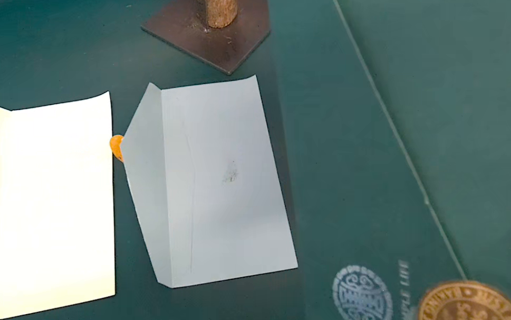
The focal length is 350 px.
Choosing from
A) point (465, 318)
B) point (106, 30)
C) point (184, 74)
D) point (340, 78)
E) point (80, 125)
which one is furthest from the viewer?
point (106, 30)

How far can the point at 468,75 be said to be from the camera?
0.306 feet

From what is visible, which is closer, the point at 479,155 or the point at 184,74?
the point at 479,155

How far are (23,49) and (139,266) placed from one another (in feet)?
1.015

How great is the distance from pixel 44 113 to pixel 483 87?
41.0 centimetres

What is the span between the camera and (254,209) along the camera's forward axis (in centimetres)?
32.7

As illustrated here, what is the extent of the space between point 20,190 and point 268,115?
0.839ft

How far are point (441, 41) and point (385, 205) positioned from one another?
0.044 m

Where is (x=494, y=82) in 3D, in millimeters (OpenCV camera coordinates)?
(58, -17, 90)

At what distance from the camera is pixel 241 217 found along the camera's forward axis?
0.323 meters

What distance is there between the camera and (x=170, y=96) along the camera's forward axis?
395 mm

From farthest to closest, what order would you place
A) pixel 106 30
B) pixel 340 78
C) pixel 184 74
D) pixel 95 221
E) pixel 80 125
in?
pixel 106 30 → pixel 184 74 → pixel 80 125 → pixel 95 221 → pixel 340 78

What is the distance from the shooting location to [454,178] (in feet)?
0.308

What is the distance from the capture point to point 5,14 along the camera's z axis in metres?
0.468

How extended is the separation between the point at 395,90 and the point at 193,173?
0.264 m

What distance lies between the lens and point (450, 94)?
0.096 m

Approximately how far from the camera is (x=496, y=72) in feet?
0.294

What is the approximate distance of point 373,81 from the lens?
10.8 cm

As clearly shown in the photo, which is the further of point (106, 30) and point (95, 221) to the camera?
point (106, 30)

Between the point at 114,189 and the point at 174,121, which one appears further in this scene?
the point at 174,121

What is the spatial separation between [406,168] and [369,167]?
11 mm

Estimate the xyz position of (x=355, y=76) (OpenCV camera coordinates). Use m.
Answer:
(0.030, -0.023, 0.111)

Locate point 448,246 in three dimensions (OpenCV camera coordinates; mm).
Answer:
(51, 22, 94)
